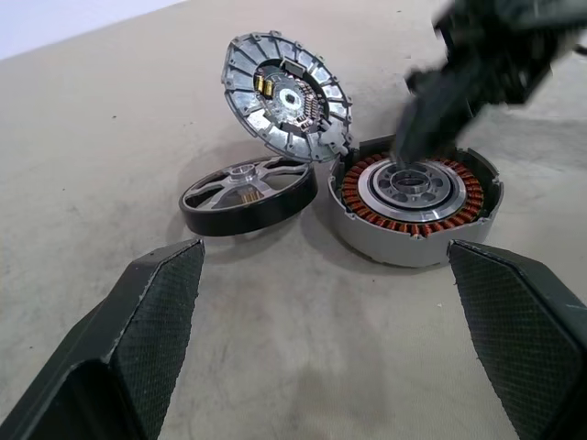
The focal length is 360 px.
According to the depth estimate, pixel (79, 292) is 195 millimeters from the camera.
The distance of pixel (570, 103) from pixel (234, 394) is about 323 millimeters.
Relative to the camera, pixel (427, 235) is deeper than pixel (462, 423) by 36 millimeters.
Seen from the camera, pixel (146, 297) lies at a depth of 68 millimeters.
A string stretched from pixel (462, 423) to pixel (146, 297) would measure 124 millimeters.
